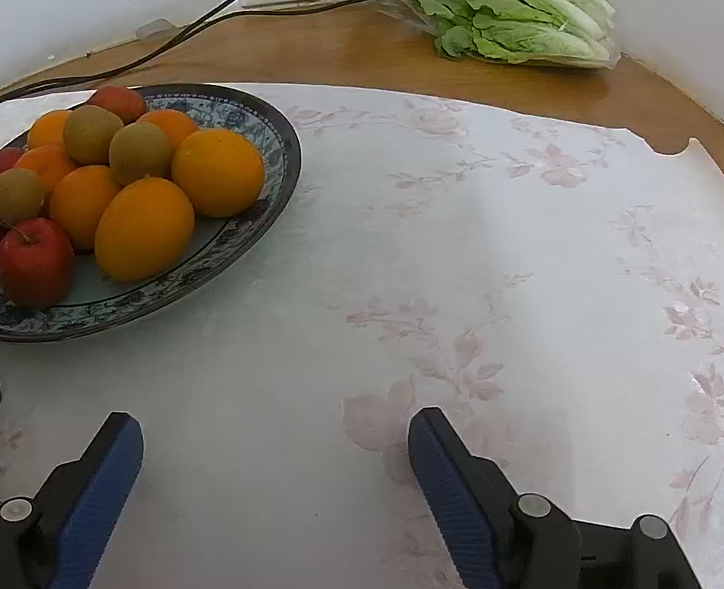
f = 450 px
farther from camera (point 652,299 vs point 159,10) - point 159,10
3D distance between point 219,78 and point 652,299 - 29.6 cm
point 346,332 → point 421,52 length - 28.4 cm
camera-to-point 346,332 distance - 14.7 cm
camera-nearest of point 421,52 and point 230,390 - point 230,390
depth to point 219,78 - 28.3 cm
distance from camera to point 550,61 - 32.1 cm
